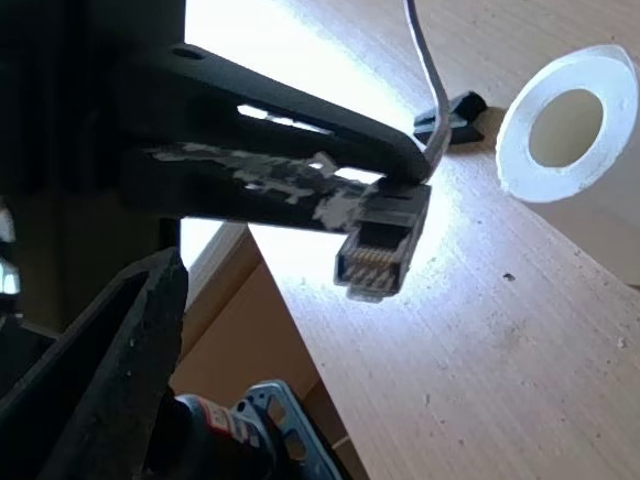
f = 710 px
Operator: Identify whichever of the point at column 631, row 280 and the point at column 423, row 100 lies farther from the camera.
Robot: The point at column 423, row 100.
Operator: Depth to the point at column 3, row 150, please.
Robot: Around 183 mm.
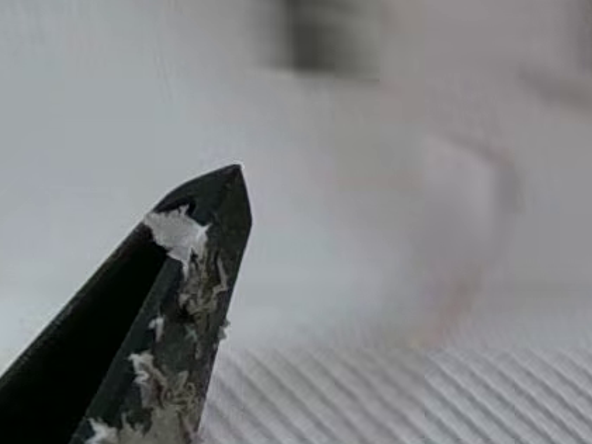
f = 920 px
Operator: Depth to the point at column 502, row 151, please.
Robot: Around 184 mm.
